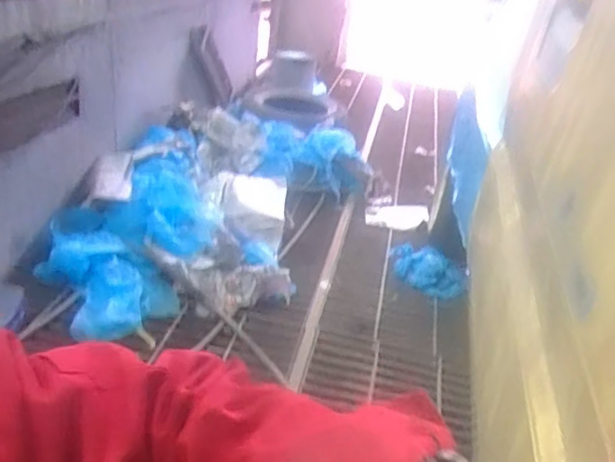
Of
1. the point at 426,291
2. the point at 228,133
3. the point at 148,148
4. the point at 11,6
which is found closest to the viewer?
the point at 11,6

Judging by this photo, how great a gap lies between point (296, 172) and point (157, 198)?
22.77 inches

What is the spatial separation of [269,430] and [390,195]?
2.057 metres

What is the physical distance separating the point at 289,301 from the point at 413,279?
0.444m

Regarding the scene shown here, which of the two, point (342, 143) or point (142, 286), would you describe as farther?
point (342, 143)

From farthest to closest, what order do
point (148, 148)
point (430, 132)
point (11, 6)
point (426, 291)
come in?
point (430, 132) → point (148, 148) → point (426, 291) → point (11, 6)

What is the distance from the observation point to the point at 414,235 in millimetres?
2174

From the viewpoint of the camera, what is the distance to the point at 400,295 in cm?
180.9

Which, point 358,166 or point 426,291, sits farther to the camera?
point 358,166

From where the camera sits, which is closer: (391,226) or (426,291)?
(426,291)

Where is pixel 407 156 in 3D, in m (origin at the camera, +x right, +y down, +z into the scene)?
(0.476, -0.355, 2.770)

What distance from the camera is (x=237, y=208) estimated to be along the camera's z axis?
1.886 meters

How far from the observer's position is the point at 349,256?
191.8 cm

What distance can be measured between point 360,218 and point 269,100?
3.082 ft

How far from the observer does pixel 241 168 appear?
7.530 ft

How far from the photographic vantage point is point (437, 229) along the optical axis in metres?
2.057

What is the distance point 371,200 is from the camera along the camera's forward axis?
2.216 meters

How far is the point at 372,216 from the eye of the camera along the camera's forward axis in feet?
7.116

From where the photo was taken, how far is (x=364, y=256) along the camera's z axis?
1.903 meters

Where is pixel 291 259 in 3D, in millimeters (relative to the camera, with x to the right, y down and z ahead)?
(-55, 99, 2025)

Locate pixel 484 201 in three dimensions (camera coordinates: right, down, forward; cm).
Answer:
(31.9, -5.3, 104.4)

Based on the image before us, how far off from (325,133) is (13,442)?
6.866ft

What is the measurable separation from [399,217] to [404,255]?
313 mm
